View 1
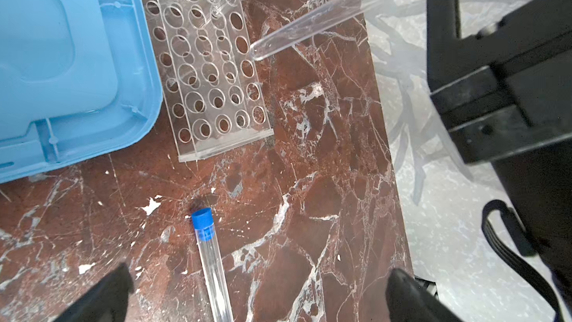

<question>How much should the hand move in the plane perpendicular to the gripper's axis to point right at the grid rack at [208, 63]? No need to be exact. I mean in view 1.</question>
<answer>left: 0.04 meters and up: 0.04 meters</answer>
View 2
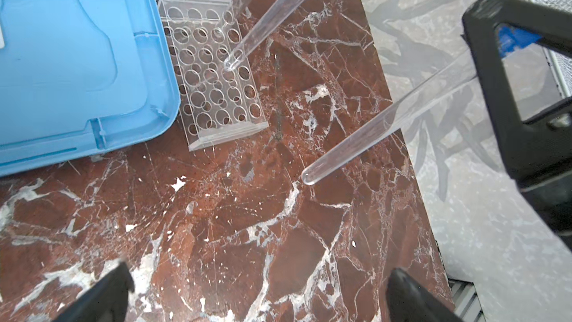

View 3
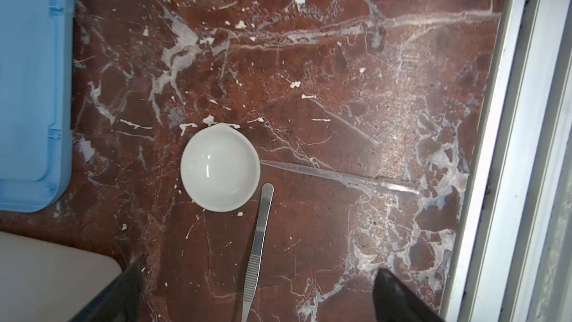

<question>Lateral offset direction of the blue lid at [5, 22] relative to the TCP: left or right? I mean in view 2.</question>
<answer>left</answer>
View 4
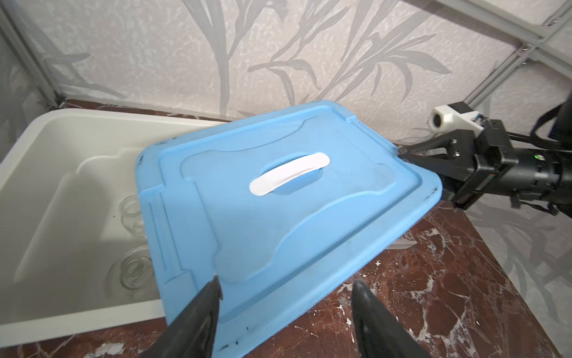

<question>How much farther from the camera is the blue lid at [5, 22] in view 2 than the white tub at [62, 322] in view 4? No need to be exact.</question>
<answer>0.04 meters</answer>
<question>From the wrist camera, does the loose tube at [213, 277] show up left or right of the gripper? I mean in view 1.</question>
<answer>left</answer>
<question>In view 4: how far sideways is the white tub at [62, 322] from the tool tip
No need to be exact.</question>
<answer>left: 0.17 meters</answer>
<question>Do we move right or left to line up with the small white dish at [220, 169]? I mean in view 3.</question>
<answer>left</answer>
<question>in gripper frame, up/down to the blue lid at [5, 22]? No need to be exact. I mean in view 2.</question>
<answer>up: 0.07 meters</answer>
